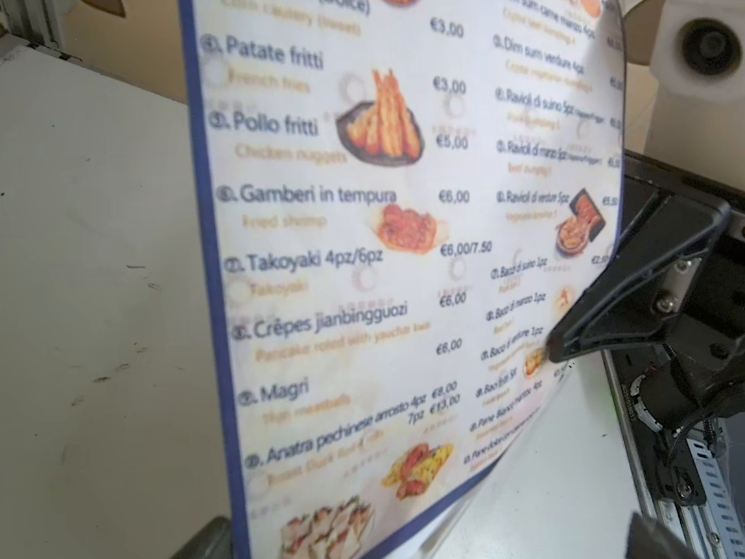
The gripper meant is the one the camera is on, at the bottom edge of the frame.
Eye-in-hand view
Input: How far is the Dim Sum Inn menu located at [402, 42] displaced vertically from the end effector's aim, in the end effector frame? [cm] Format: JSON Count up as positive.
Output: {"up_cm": 9.2}
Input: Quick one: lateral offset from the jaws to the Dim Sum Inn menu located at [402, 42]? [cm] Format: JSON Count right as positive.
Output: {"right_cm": -0.9}
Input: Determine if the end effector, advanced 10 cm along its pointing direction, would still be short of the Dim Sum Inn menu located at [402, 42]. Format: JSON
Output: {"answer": false}
